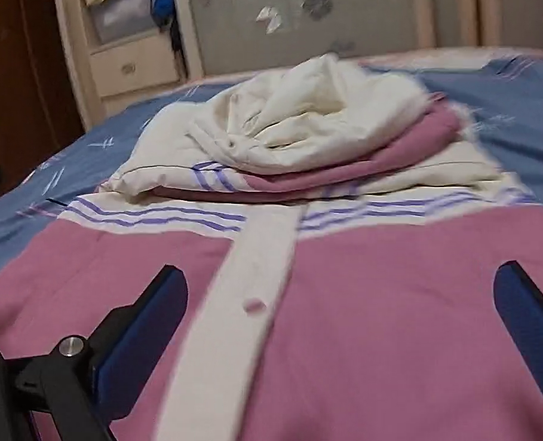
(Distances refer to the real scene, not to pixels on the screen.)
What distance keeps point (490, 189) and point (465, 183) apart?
0.028m

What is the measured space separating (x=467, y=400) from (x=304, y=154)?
0.263 meters

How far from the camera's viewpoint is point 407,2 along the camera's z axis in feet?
2.976

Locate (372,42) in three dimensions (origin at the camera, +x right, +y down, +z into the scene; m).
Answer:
(0.301, -0.549, 1.011)

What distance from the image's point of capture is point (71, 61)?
127.5 centimetres

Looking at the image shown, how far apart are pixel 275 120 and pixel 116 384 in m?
0.390

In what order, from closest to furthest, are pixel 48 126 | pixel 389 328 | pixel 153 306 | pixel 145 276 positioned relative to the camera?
1. pixel 153 306
2. pixel 389 328
3. pixel 145 276
4. pixel 48 126

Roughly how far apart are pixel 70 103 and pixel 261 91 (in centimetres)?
231.8

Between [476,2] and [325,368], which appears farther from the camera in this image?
[476,2]

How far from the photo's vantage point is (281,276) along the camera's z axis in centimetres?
28.1

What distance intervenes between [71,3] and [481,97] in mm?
1546

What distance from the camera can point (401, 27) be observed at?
958 mm

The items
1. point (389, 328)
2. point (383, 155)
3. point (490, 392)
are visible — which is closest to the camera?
point (490, 392)

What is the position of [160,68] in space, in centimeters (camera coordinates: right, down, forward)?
(-44.6, -55.9, 129.1)

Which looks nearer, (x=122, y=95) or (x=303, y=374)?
(x=303, y=374)

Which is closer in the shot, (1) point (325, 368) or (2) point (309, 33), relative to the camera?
(1) point (325, 368)

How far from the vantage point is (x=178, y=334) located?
0.823 ft

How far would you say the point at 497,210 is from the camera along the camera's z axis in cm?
26.8

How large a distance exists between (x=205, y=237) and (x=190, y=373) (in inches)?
6.08

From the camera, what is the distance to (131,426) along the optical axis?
0.191 metres

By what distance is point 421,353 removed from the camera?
0.187m

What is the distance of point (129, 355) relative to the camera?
0.085m

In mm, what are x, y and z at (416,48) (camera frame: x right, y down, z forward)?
(436, -527, 983)
